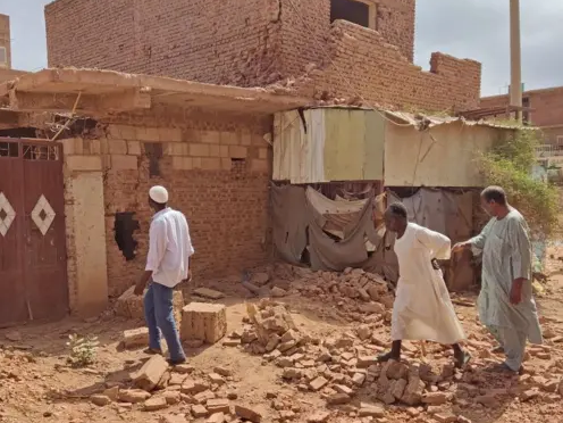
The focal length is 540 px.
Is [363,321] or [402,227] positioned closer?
[402,227]

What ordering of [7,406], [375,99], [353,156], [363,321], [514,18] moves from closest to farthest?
[7,406] → [363,321] → [353,156] → [375,99] → [514,18]

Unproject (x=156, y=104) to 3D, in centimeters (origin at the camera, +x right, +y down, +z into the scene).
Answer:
(-192, -164, 813)

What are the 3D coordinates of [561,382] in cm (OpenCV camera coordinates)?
(244, 149, 485)

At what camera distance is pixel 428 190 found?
32.3 feet

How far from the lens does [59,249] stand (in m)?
7.30

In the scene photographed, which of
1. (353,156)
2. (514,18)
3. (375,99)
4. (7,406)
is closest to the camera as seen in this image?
(7,406)

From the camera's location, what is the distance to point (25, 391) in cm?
469

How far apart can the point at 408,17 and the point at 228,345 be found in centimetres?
956

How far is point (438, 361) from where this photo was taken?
570 centimetres

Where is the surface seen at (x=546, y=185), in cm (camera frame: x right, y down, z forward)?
(467, -45, 976)

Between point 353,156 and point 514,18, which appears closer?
point 353,156

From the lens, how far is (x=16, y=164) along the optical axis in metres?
6.85

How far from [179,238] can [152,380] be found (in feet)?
4.56

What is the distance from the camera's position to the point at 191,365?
5509 mm

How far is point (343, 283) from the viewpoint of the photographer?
8.39m

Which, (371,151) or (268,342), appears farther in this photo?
(371,151)

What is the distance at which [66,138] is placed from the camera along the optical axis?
304 inches

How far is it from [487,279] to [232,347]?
9.31 feet

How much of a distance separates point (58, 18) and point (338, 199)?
9.75 metres

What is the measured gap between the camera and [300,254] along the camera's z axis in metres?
9.43

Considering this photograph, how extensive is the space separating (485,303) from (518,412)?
1.14m

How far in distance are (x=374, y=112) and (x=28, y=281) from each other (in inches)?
228
